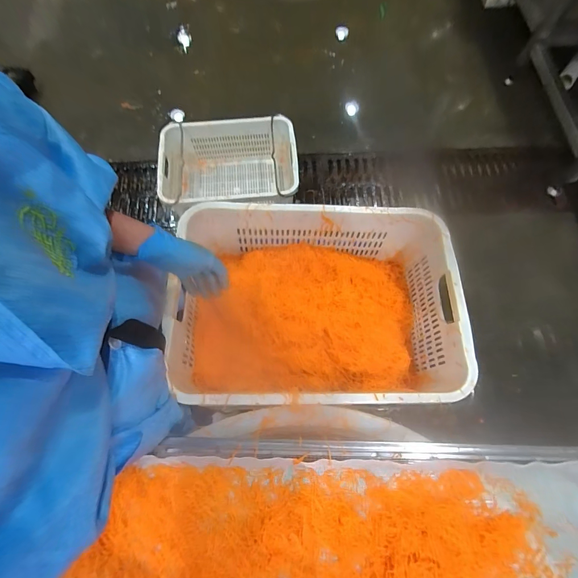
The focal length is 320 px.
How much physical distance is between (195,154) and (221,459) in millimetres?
1562

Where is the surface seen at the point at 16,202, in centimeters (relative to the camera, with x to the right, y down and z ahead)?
(-21.3, -6.7, 25.9)

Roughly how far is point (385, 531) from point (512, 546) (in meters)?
0.202

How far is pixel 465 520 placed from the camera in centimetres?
50.2

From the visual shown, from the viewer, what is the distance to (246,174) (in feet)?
5.568

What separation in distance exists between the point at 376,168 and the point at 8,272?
1.829m

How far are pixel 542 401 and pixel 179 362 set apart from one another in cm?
147.5

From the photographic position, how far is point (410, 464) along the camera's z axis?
50.8 cm

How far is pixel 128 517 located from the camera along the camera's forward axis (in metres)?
0.511

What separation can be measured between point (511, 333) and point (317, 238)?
102.8 centimetres

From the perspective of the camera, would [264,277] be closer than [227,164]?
Yes

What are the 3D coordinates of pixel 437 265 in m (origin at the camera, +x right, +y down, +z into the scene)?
(0.350, -0.054, 0.748)

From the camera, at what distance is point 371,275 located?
2.869ft

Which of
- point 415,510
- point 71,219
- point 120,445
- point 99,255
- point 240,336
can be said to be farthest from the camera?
point 240,336

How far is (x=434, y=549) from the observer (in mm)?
471

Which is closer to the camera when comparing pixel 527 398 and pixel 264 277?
pixel 264 277

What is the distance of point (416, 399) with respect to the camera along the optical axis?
57.7 cm

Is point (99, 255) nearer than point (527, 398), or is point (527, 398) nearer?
point (99, 255)

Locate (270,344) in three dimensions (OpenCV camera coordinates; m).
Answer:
(-0.042, 0.129, 0.740)

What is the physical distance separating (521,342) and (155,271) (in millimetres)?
1432

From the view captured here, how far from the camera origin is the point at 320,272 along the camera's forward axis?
32.98 inches

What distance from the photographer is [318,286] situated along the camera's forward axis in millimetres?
819

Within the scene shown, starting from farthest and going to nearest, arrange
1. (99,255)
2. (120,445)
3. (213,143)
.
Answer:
(213,143) → (120,445) → (99,255)
